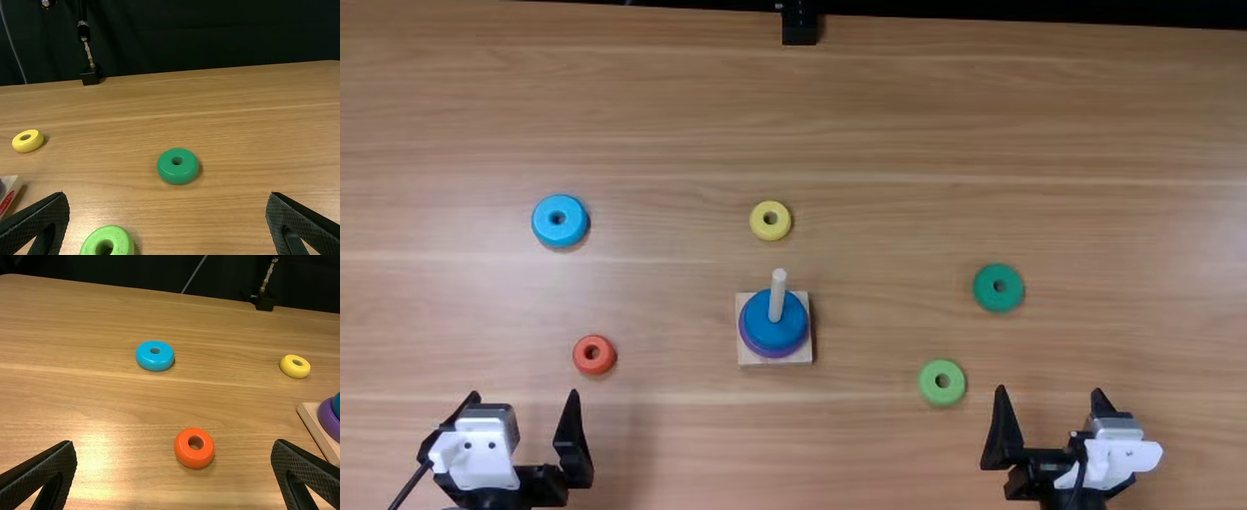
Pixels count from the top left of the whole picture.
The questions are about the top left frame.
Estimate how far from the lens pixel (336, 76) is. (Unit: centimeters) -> 49.2 cm.
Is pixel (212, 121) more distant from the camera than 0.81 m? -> No.
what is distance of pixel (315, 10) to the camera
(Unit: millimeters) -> 582 mm.
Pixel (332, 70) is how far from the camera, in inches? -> 20.4 in.
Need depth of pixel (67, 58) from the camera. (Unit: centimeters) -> 69.1 cm.
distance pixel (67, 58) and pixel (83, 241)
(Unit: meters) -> 0.638 m.
